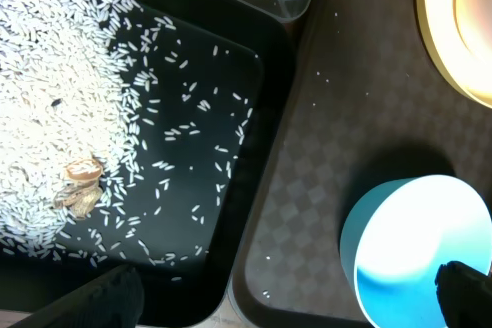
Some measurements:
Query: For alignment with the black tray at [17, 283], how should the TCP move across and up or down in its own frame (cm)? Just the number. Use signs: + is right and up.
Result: -15.4, -6.9
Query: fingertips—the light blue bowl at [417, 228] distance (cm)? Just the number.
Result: 20.9
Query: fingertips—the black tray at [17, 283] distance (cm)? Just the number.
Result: 18.1
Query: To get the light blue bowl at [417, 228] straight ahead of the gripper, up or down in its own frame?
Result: down
